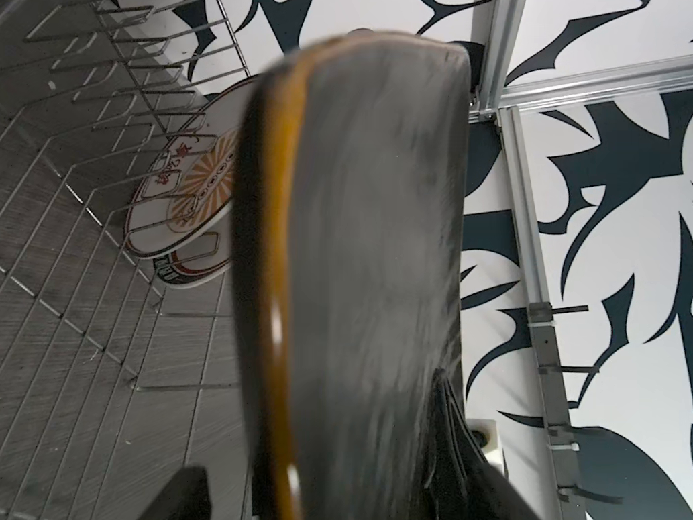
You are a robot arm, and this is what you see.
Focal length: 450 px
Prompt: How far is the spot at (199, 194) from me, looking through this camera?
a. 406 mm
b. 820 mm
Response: a.

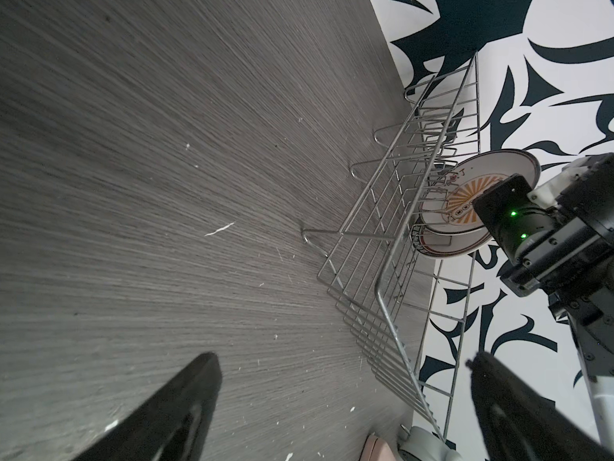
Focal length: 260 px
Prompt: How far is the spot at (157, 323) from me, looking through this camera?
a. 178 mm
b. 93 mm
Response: a.

